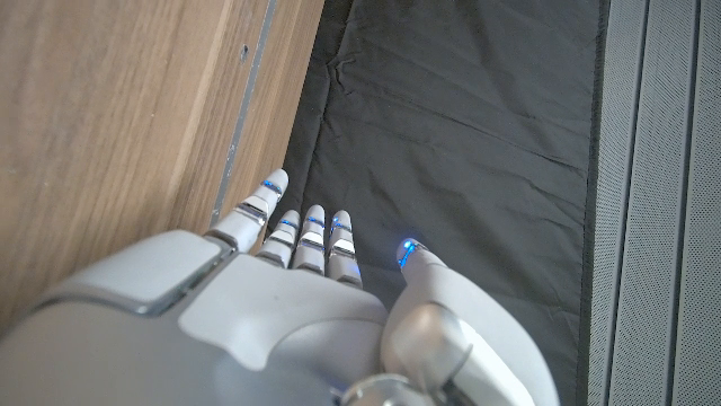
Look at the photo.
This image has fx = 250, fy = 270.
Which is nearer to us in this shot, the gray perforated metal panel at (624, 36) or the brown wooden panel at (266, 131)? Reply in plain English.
Closer: the brown wooden panel
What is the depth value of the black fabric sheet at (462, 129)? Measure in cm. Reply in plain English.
The depth is 63.3 cm.
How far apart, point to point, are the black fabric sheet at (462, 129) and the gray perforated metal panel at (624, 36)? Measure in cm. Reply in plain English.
Estimated: 131.0 cm.
